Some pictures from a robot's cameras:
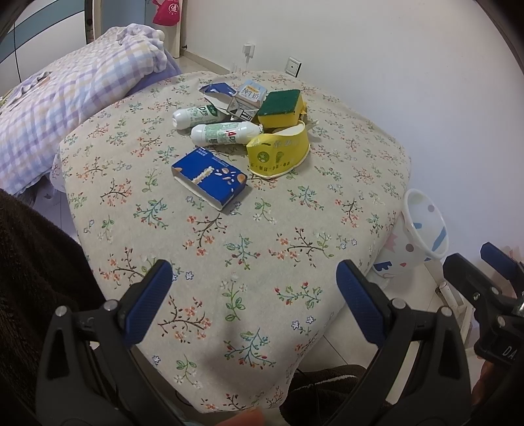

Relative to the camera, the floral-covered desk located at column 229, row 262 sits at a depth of 217 mm.
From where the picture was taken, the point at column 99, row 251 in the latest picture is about 197 mm away.
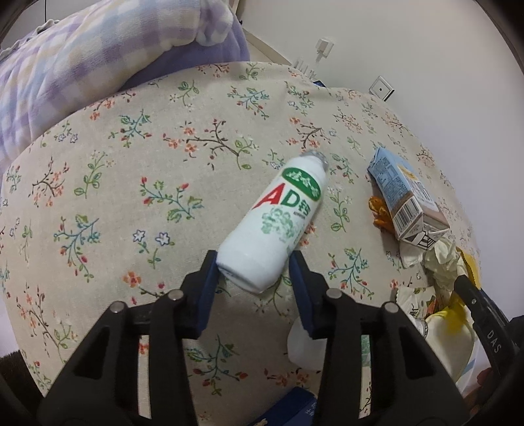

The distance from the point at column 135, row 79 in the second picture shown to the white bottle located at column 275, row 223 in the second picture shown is 207 mm.
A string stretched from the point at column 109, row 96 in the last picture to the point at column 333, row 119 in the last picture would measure 275 mm.
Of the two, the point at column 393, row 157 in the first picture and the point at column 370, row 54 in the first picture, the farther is the point at column 370, row 54 in the first picture.
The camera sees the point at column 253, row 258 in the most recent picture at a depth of 101 mm.
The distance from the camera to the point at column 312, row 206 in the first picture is 280 mm.
